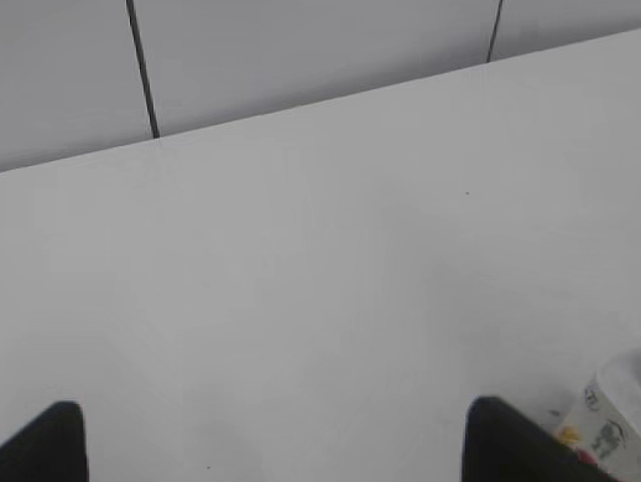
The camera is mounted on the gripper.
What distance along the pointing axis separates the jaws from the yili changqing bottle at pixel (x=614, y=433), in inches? 5.1 inches
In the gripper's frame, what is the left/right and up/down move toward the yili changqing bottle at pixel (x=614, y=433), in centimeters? right by 15.3 centimeters / down by 9.2 centimeters
